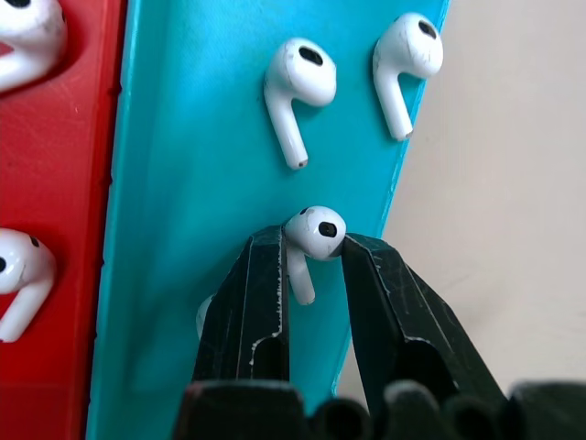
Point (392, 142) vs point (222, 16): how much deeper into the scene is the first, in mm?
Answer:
21 mm.
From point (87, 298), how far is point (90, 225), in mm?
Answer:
18 mm
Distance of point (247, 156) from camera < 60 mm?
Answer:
No
